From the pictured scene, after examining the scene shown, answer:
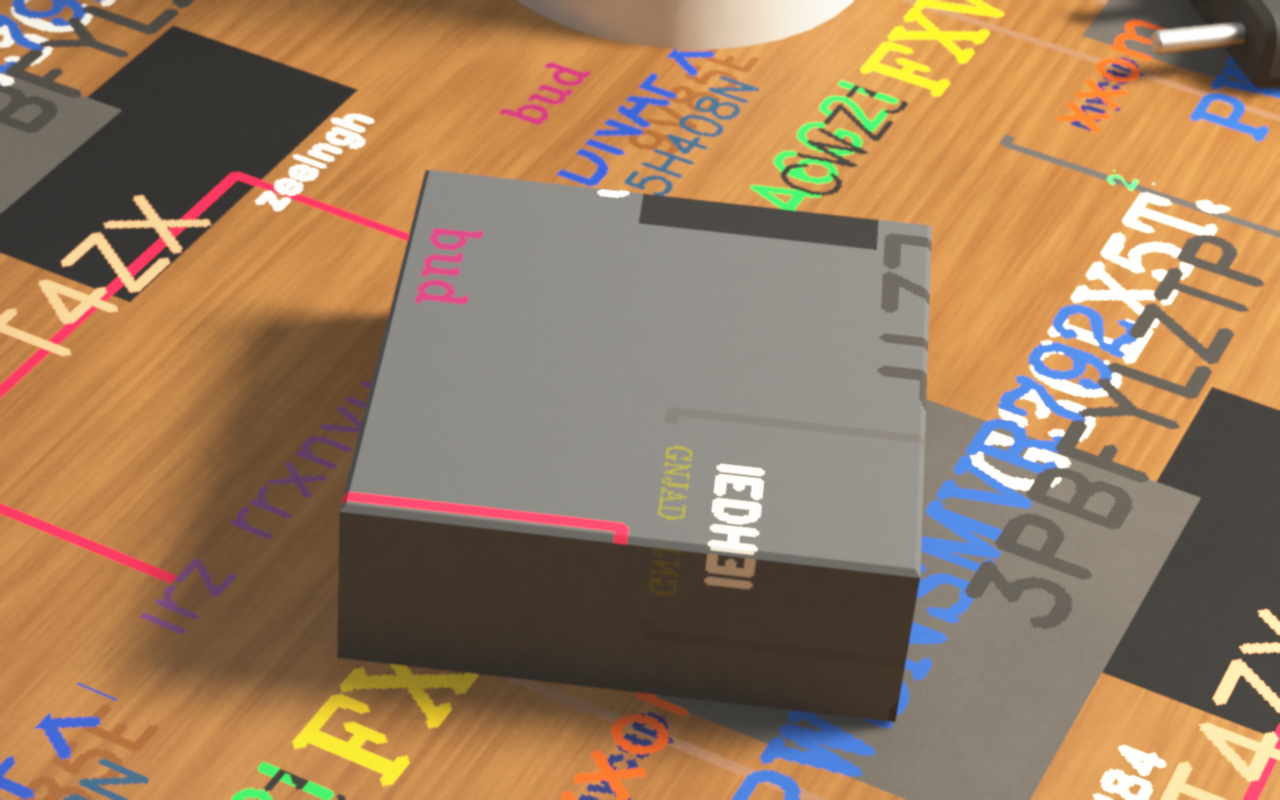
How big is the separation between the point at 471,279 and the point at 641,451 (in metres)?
0.045

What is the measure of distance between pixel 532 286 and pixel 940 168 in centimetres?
10.8

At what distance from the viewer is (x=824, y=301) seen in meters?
0.468

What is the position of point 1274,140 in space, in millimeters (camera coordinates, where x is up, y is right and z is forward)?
(46, 112, 562)

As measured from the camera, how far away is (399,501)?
1.402ft

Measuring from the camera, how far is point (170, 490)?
1.539 feet

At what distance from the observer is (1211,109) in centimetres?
56.8

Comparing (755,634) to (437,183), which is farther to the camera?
(437,183)

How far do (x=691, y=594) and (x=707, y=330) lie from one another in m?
0.048

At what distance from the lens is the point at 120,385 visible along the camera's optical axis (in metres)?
0.487

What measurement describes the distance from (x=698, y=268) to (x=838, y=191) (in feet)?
0.243

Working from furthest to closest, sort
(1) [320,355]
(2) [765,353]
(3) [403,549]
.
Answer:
(1) [320,355], (2) [765,353], (3) [403,549]

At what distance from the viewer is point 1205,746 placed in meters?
0.443

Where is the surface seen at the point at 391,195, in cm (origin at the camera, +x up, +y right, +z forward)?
(3.4, -4.1, 53.0)

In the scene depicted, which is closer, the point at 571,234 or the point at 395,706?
the point at 395,706

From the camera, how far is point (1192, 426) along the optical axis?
1.633 ft

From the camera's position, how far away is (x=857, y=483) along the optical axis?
1.433 feet

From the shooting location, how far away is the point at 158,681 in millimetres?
438

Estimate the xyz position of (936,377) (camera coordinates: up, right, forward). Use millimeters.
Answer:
(4, 47, 503)

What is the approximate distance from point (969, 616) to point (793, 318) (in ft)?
0.165

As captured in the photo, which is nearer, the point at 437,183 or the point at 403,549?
the point at 403,549

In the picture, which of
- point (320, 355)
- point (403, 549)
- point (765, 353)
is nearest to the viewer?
point (403, 549)

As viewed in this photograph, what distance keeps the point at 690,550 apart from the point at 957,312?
107 mm
